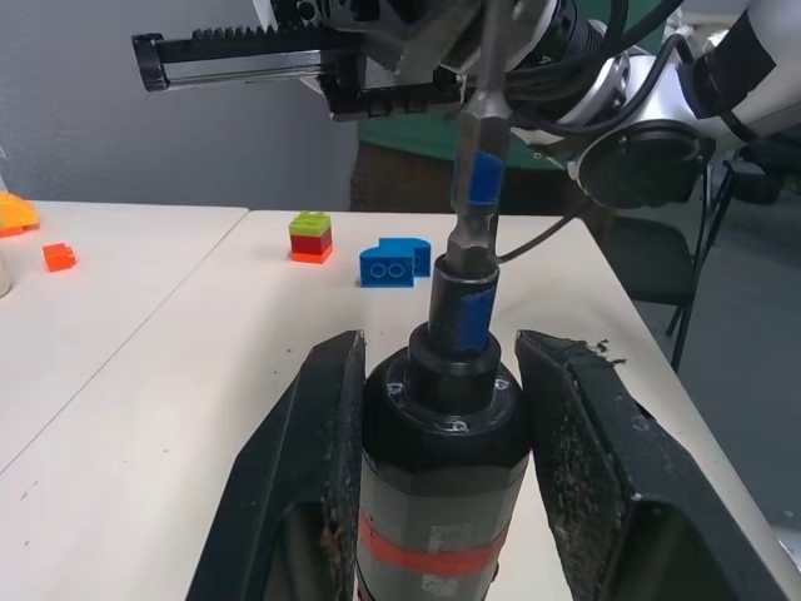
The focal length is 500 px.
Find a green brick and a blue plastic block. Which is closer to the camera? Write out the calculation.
Green brick: at (309, 224), depth ≈ 46.2 cm
Blue plastic block: at (388, 266), depth ≈ 42.0 cm
Compare the depths: 42.0 < 46.2
Closer to the camera: blue plastic block
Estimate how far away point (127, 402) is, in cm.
31.5
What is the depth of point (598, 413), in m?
0.065
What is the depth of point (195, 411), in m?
0.307
